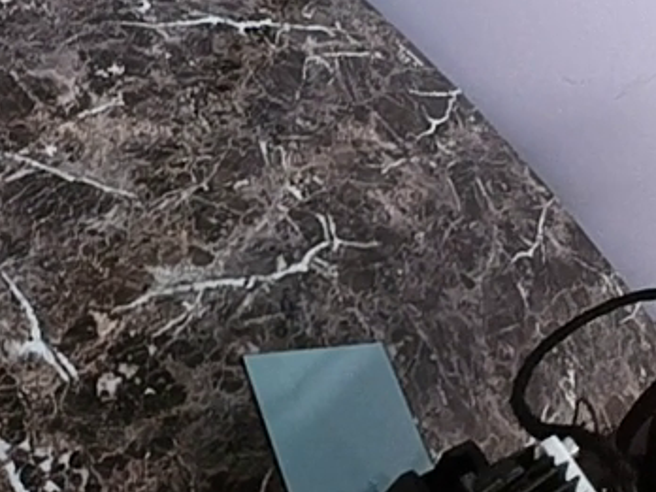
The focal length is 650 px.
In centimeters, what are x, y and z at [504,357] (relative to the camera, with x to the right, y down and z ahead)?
(14.5, 8.8, 51.2)

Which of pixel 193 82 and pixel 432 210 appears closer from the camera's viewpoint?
pixel 193 82

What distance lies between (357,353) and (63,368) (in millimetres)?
191

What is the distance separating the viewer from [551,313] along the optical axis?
594 millimetres

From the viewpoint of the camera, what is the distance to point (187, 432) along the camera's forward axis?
1.045 feet

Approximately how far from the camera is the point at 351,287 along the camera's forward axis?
454mm

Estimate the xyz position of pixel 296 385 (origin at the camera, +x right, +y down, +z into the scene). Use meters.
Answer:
(-0.018, 0.082, 0.374)

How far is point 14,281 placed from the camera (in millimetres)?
312

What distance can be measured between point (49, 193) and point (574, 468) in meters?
0.32

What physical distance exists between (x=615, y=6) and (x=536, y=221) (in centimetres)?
29.6

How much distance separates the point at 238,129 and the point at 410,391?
0.23 m

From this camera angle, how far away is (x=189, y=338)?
35.4 centimetres

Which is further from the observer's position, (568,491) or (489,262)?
(489,262)

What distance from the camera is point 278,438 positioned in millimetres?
345

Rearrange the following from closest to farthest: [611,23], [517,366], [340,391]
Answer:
[340,391] < [517,366] < [611,23]

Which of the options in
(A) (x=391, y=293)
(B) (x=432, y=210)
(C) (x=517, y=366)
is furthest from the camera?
(B) (x=432, y=210)

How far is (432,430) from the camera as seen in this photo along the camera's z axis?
16.42 inches

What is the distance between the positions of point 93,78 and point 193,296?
18.8 centimetres

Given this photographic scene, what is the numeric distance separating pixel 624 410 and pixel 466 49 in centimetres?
50.6

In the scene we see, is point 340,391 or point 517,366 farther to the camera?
point 517,366

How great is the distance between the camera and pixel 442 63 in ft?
2.85

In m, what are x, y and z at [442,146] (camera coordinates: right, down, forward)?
(0.119, -0.104, 0.662)

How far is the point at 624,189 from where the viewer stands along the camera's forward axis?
0.78 meters
